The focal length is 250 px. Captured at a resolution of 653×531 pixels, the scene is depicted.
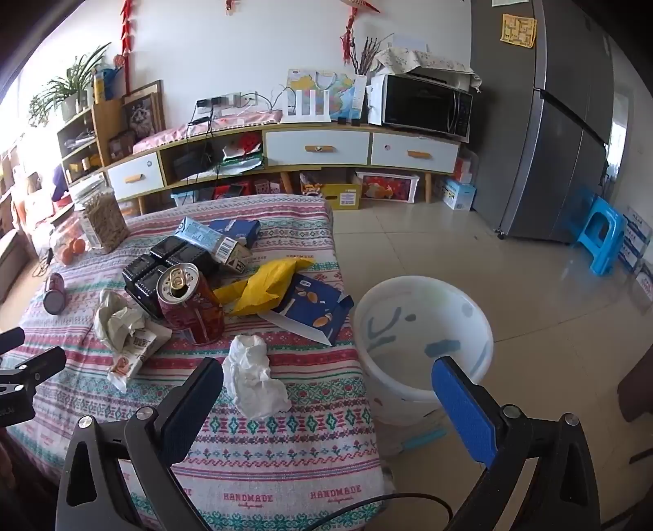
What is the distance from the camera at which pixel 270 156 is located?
3.289 ft

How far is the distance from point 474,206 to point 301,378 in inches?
56.28

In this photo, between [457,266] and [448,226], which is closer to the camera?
[457,266]

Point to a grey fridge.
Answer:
(563, 135)

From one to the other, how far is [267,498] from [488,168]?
4.876ft

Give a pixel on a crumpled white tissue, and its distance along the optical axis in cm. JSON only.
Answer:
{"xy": [253, 374], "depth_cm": 20.5}

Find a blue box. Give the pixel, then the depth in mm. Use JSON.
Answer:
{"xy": [316, 311], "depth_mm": 266}

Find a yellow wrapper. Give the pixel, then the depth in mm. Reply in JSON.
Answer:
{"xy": [265, 288], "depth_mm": 250}

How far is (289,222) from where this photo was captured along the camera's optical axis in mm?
437

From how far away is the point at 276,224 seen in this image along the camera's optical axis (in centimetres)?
42.8

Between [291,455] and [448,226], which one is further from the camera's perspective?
[448,226]

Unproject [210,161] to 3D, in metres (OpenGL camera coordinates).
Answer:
(-0.586, 0.626, -1.046)

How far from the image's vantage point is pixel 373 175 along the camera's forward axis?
116.1cm

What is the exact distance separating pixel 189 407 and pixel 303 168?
1.158 meters

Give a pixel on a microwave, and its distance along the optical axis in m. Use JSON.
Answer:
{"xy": [425, 106], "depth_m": 0.849}

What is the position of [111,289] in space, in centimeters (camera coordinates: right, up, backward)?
(-35.7, -0.3, -30.0)

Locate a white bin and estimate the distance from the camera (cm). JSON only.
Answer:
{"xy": [425, 327], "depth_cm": 39.8}

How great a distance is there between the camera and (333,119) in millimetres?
1026

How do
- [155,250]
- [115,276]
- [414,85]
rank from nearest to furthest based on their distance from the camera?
[155,250]
[115,276]
[414,85]

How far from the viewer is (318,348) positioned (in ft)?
0.849

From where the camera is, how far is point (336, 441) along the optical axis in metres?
0.186

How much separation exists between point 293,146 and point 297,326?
0.991 m

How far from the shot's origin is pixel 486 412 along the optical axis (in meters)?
0.063
